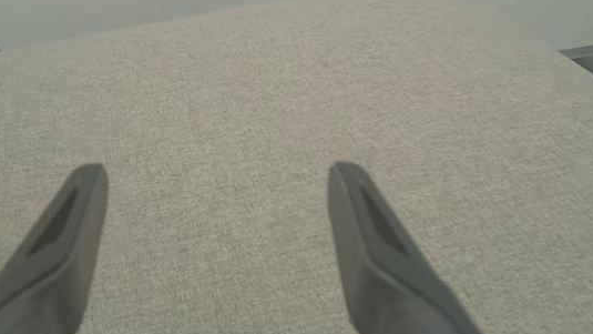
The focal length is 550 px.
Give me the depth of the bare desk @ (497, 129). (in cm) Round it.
around 30 centimetres
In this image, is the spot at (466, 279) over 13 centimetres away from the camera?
yes
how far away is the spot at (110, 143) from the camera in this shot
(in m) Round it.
around 0.28 metres
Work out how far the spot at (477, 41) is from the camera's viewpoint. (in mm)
around 379 millimetres
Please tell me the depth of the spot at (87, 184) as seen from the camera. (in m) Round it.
around 0.09 metres
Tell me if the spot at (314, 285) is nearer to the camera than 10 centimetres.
no
